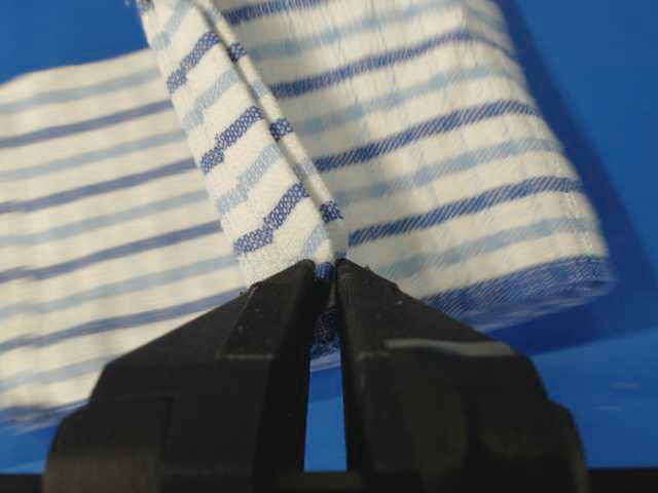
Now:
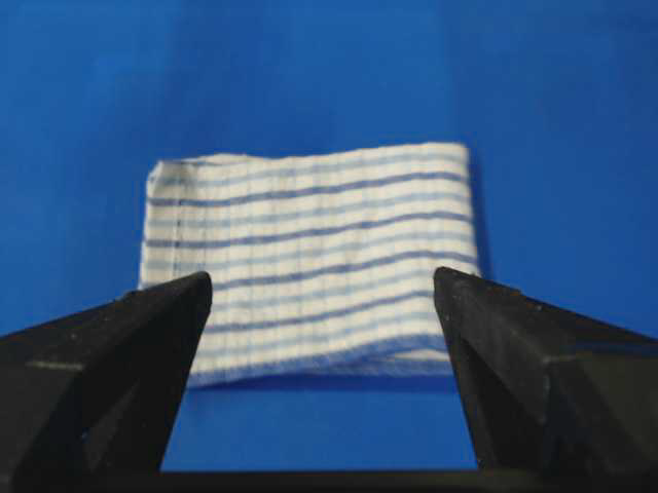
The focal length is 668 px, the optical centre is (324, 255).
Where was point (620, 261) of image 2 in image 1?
[650, 84]
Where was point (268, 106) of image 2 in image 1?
out of view
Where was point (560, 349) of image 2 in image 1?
on the gripper
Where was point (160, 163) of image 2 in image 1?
out of view
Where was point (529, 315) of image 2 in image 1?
on the gripper
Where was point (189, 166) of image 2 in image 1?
out of view
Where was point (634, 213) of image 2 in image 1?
out of view
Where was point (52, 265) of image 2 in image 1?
out of view
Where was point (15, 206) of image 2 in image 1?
out of view
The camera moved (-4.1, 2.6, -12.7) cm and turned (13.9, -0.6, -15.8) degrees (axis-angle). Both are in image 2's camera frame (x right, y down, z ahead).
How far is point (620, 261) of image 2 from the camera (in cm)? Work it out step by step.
In image 1: (650, 84)
Lens distortion: small
Corrected for the turn = (650, 84) rotated by (-13.9, 0.6, 15.8) degrees = (665, 341)
Disparity in y = 341 - 261 = 80 px
Pixels from centre = 341 - 255 = 86 px
Depth = (focal length · move down - pixels from centre · move ahead) / disparity = (668 · 2.6 - 86 · (-12.7)) / 80 = (1736.8 - (-1092.2)) / 80 = 2829 / 80 = 35.4 cm
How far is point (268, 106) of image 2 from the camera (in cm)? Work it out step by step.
In image 1: out of view, so can't triangulate
Estimated depth ≈ 42.8 cm
